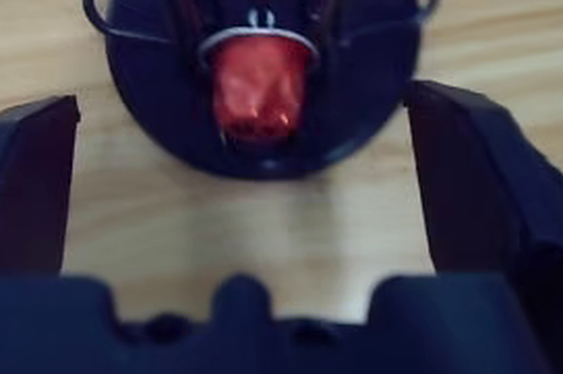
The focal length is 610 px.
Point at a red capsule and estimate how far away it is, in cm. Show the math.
Location: (259, 87)
Edge pixels: (234, 141), (268, 26)
Size in the image = sqrt((268 - 234)^2 + (141 - 26)^2) = 120 px
Real size ≈ 3.5 cm
Distance = focal length * real size / size in the image = 610 * 3.5 / 120 = 17.8 cm
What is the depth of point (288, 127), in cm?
18.0
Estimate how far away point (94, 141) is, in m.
0.22
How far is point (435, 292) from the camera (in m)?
0.06
